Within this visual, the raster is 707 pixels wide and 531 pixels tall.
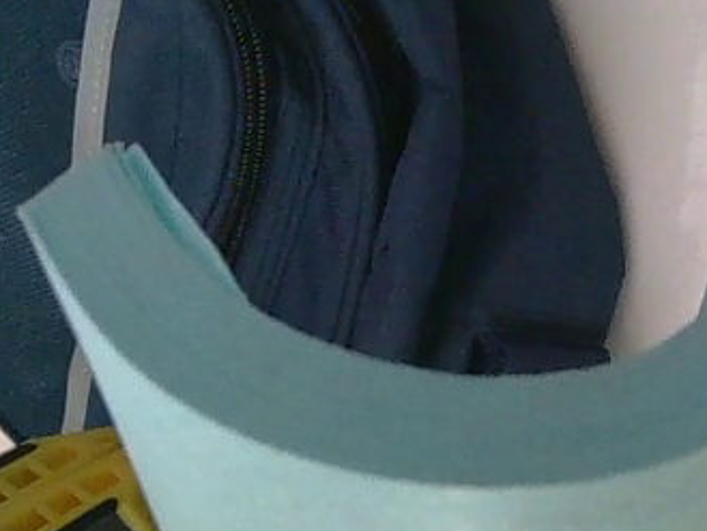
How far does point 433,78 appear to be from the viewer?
0.639 ft

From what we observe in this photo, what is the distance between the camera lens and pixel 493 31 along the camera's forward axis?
0.213 metres

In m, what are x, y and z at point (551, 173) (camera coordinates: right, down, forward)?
(0.051, -0.024, 0.212)

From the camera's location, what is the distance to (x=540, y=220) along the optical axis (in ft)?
0.692

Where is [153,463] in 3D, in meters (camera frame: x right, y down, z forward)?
(-0.013, 0.013, 0.058)

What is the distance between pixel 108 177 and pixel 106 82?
6.88 inches

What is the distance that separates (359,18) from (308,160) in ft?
0.115

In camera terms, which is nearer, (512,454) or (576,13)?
(512,454)

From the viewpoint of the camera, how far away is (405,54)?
0.646ft

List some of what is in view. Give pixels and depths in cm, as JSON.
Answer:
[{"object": "teal notebook", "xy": [460, 465], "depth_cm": 4.7}]

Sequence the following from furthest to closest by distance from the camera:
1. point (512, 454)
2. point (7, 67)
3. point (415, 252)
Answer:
point (7, 67), point (415, 252), point (512, 454)

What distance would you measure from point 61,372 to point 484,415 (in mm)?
281

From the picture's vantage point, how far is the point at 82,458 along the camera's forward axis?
0.907 feet

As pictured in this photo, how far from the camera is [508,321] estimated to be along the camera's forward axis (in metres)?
0.210

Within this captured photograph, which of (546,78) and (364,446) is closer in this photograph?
(364,446)

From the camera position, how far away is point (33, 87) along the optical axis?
10.15 inches

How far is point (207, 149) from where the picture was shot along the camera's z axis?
208mm

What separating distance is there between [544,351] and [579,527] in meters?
0.167
